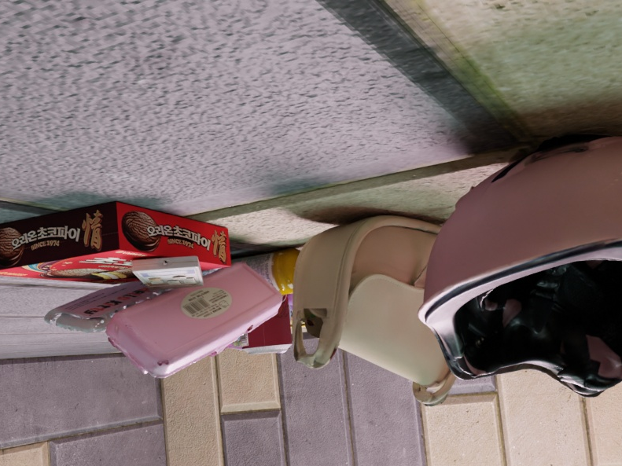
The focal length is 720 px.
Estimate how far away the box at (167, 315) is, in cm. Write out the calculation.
Endpoints: (53, 322), (271, 283)
True size ~ 22.3 cm
Size in the image = sqrt((271 - 53)**2 + (322 - 283)**2) = 221 px
Depth = focal length * true size / size in the image = 720 * 22.3 / 221 = 72.7 cm
